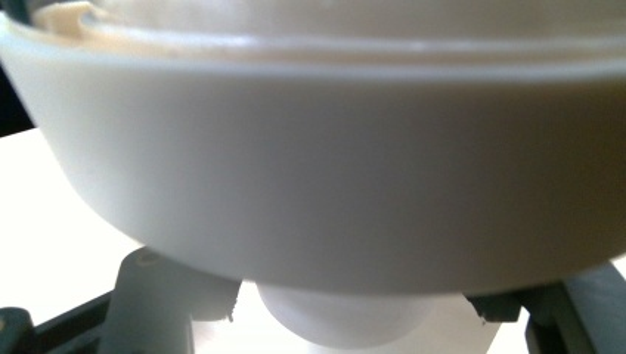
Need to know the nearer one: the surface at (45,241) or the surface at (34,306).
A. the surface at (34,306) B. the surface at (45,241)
A. the surface at (34,306)
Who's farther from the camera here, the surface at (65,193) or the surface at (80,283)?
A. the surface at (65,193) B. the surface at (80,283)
A. the surface at (65,193)
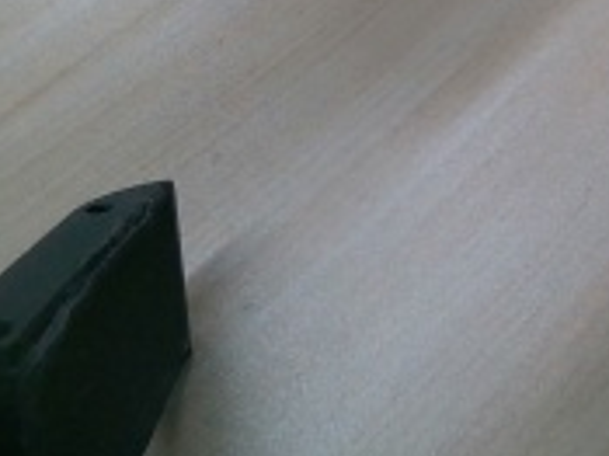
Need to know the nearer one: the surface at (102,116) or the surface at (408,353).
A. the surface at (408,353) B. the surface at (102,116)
A. the surface at (408,353)
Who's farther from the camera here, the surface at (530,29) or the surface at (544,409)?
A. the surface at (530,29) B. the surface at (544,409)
A. the surface at (530,29)
